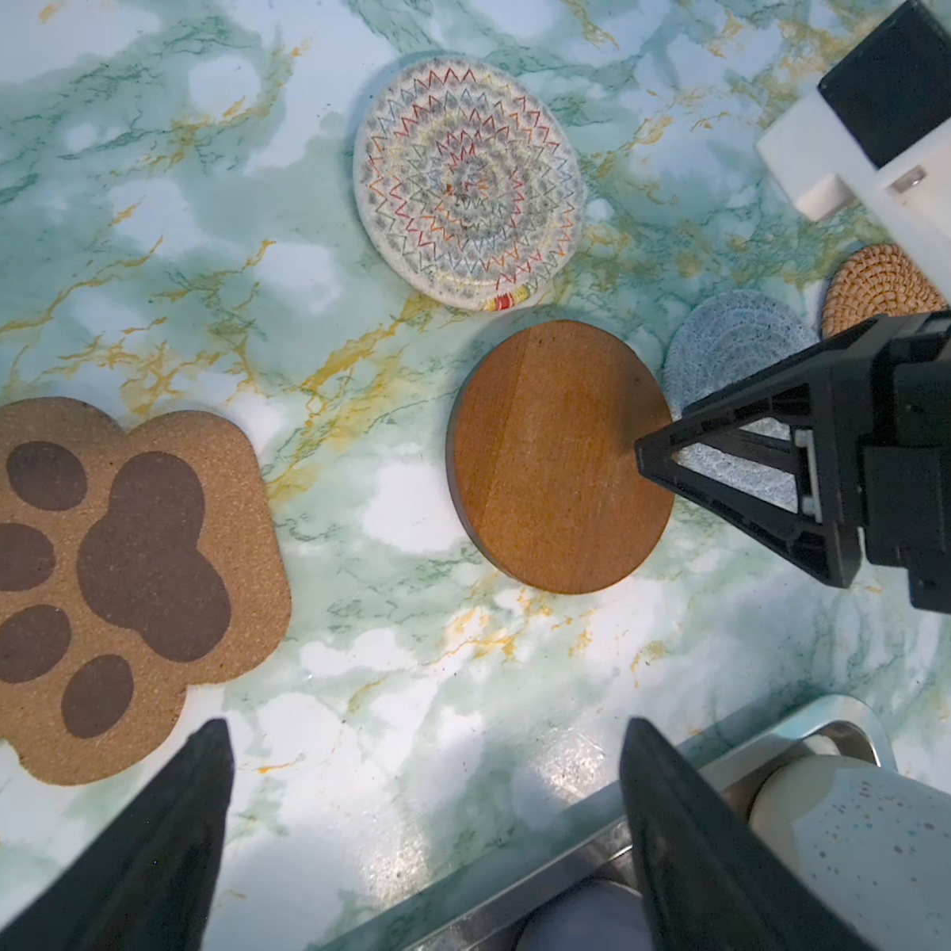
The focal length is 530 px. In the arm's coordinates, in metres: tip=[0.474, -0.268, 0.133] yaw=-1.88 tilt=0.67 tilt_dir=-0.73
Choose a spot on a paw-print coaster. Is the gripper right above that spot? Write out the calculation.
Paw-print coaster: at (82, 586)
Where the gripper would land: (323, 630)
Offset right in the picture ≈ -0.083 m
Offset up in the picture ≈ 0.019 m
Picture right, in the arm's axes = (cos(yaw), sin(yaw)) = (cos(-1.88), sin(-1.88)) = (-0.304, -0.953)
Picture up, in the arm's axes = (-sin(yaw), cos(yaw)) = (0.953, -0.304)
Move = offset right × picture right + offset up × picture up = -0.083 × (-0.304, -0.953) + 0.019 × (0.953, -0.304) = (0.043, 0.073) m
New position = tip + move = (0.474, -0.268) + (0.043, 0.073) = (0.517, -0.195) m
Length of the move = √(0.043² + 0.073²) = 0.085 m
Lined up (within 0.02 m)? 0.085 ≥ 0.02, so no
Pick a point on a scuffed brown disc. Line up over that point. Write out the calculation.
Scuffed brown disc: at (562, 513)
Where the gripper would land: (323, 630)
Offset right in the picture ≈ 0.097 m
Offset up in the picture ≈ 0.041 m
Picture right, in the arm's axes = (cos(yaw), sin(yaw)) = (cos(-1.88), sin(-1.88)) = (-0.304, -0.953)
Picture up, in the arm's axes = (-sin(yaw), cos(yaw)) = (0.953, -0.304)
Move = offset right × picture right + offset up × picture up = 0.097 × (-0.304, -0.953) + 0.041 × (0.953, -0.304) = (0.010, -0.105) m
New position = tip + move = (0.474, -0.268) + (0.010, -0.105) = (0.484, -0.373) m
Length of the move = √(0.010² + (-0.105)²) = 0.105 m
Lined up already (within 0.02 m)? 0.105 ≥ 0.02, so no
